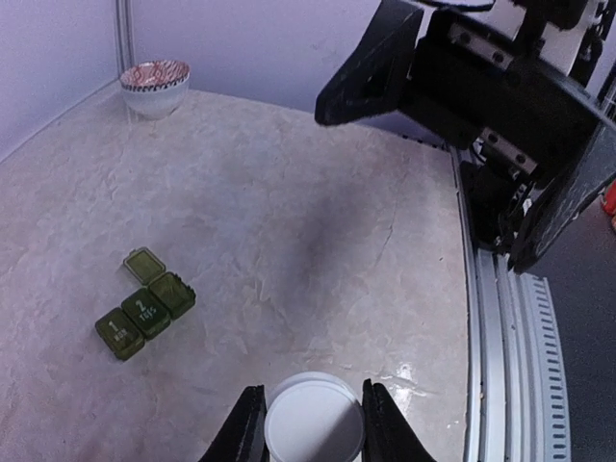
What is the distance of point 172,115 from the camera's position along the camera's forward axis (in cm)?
52.2

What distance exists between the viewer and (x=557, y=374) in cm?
27.4

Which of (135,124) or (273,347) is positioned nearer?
(273,347)

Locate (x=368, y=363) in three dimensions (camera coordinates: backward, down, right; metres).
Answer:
(-0.278, 0.115, 0.051)

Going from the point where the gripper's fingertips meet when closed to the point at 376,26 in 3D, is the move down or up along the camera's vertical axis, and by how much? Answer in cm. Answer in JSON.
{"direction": "up", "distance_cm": 13.9}

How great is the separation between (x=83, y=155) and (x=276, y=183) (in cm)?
29.9

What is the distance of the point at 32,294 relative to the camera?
261 mm

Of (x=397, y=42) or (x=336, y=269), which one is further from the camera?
(x=336, y=269)

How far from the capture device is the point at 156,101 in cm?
46.2

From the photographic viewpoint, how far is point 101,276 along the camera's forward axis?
29.4 centimetres

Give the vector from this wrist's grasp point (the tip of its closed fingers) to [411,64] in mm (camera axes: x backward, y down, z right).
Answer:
(-59, -135, 50)

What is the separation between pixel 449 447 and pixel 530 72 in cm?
27.3

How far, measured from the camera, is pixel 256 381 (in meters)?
0.254

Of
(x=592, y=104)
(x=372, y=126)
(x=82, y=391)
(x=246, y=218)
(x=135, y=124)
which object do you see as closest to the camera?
(x=592, y=104)

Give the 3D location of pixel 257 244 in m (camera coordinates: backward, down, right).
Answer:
(-0.353, 0.014, -0.054)

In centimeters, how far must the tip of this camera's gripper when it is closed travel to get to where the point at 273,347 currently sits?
19.1

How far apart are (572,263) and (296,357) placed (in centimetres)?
42.8

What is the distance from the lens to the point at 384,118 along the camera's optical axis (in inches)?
23.67

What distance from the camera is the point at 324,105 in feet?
0.409

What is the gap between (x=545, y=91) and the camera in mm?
122

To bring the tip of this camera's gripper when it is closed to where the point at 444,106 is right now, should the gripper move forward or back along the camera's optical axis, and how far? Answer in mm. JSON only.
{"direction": "forward", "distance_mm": 70}

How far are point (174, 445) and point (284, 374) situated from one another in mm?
106

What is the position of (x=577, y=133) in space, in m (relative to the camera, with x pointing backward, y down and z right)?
(-0.122, -0.047, 0.128)

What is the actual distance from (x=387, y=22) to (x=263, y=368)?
25.5 centimetres

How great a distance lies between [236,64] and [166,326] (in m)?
0.560

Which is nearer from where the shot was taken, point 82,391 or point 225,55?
point 82,391

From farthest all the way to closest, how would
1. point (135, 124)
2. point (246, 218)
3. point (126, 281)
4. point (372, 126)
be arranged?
point (372, 126) → point (135, 124) → point (246, 218) → point (126, 281)
